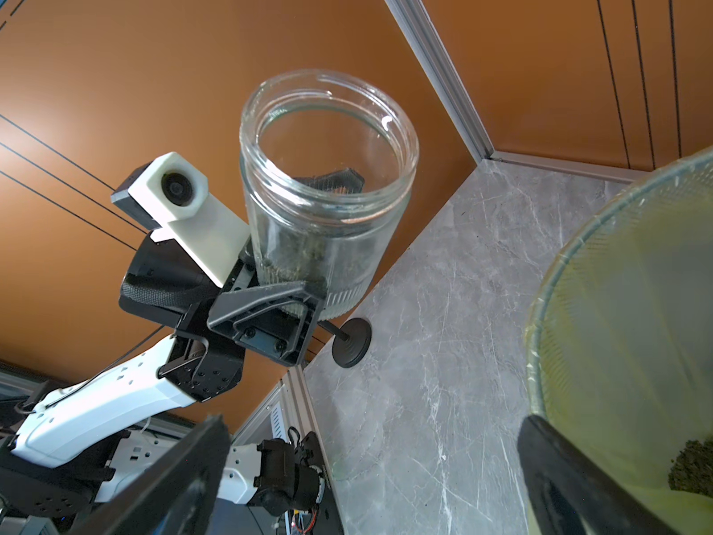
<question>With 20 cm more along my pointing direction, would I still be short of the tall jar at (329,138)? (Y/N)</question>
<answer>N</answer>
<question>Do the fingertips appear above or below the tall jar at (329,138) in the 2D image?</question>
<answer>Below</answer>
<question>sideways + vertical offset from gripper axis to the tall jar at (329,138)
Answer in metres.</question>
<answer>Left: 0.021 m, up: 0.073 m</answer>
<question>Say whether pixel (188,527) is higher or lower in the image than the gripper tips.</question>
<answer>Lower</answer>
